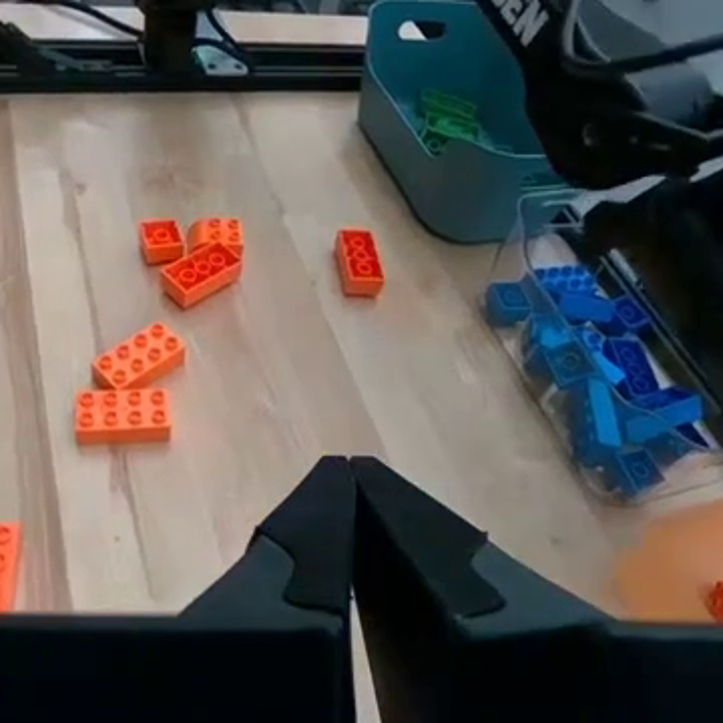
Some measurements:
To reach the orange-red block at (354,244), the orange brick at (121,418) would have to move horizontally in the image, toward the right.
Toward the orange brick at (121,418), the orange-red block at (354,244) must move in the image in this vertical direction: down.
